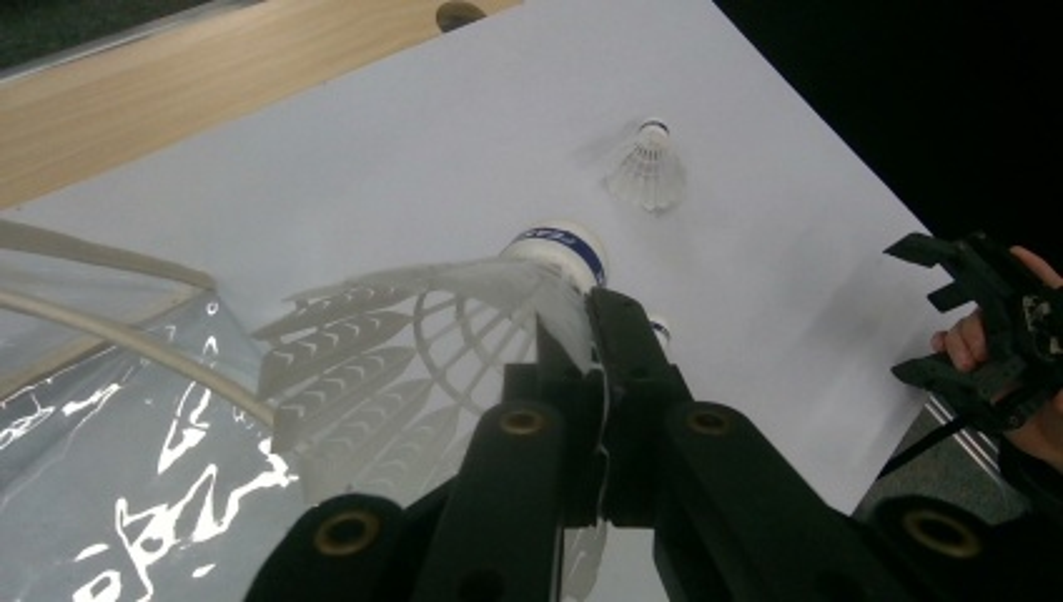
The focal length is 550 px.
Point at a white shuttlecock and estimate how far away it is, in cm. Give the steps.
Location: (648, 174)
Edge pixels: (623, 146), (683, 199)
Apparent size = sqrt((683 - 623)^2 + (199 - 146)^2) = 80 px
True size: about 6.8 cm
Distance from the camera = focal length * true size / apparent size = 550 * 6.8 / 80 = 46.8 cm
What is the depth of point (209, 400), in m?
0.310
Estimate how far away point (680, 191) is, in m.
0.464
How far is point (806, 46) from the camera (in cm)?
58.5
